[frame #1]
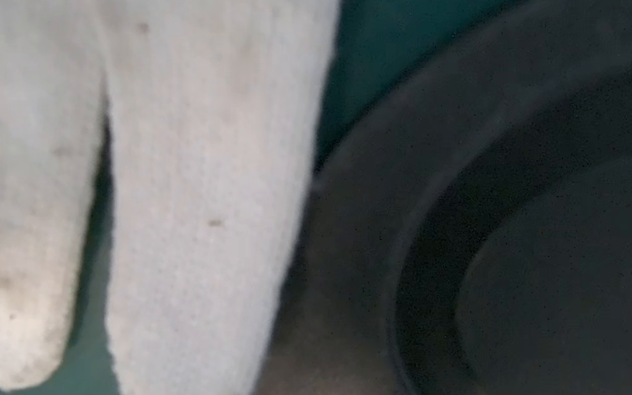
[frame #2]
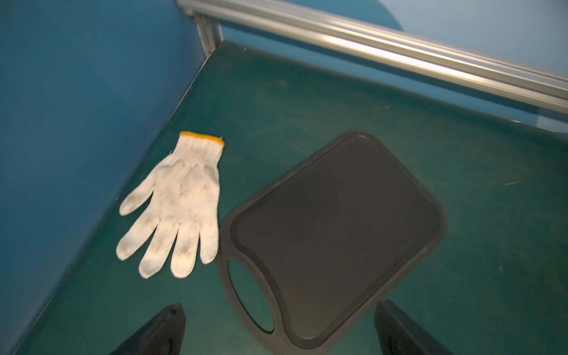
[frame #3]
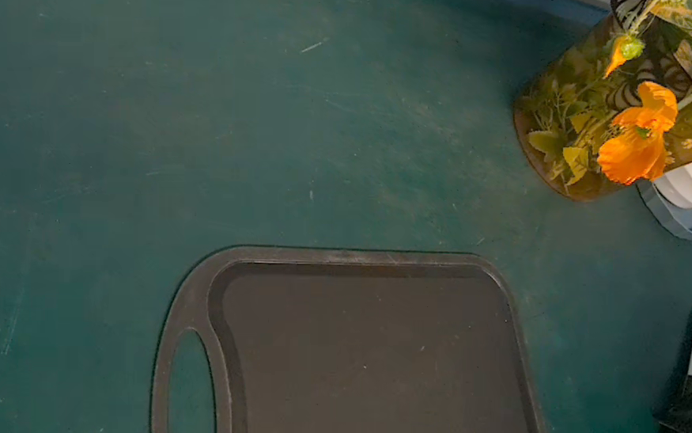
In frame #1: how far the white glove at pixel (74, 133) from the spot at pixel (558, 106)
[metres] Roughly 0.061 m in a straight line.
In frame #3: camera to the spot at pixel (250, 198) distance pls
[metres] Its depth is about 0.385 m.
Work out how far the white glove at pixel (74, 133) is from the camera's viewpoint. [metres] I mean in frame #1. Roughly 0.059 m from the viewpoint.
